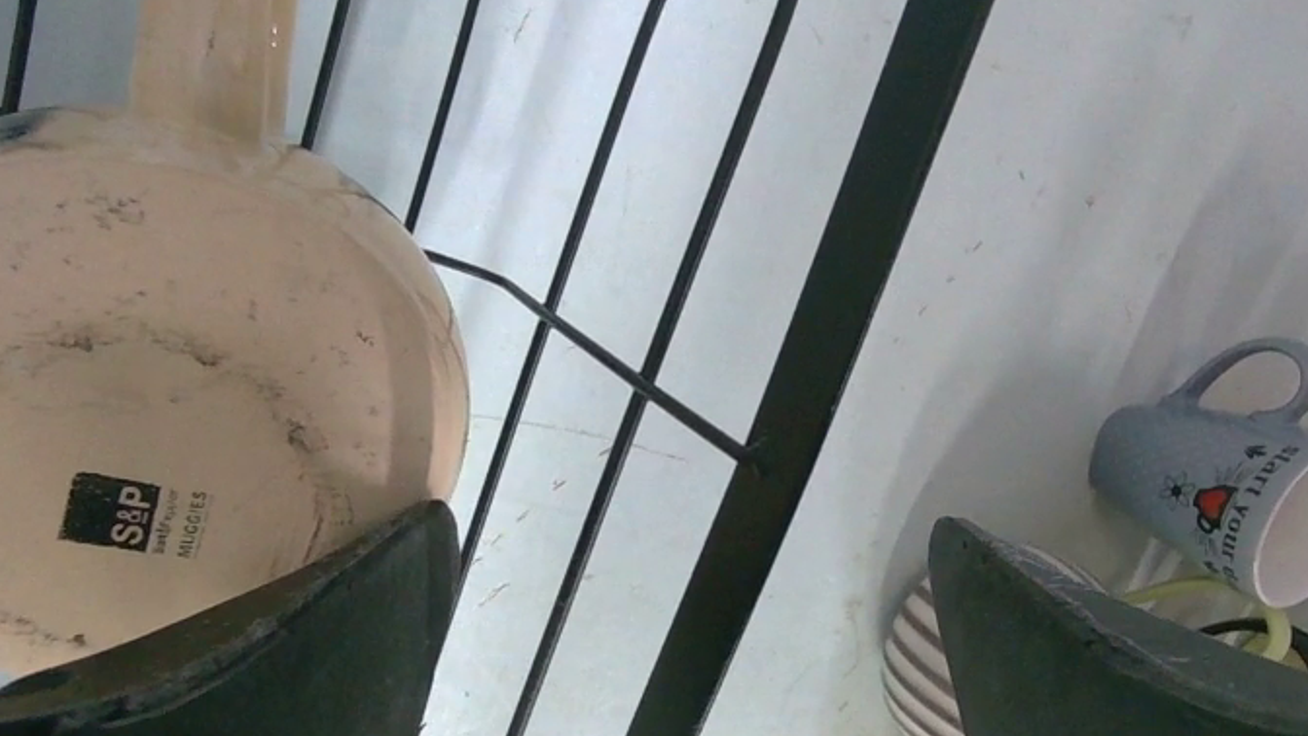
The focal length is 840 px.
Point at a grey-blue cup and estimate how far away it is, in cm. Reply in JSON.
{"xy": [1248, 487], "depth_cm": 30.8}
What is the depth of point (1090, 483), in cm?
38.7
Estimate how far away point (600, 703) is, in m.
0.311
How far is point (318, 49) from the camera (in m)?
0.202
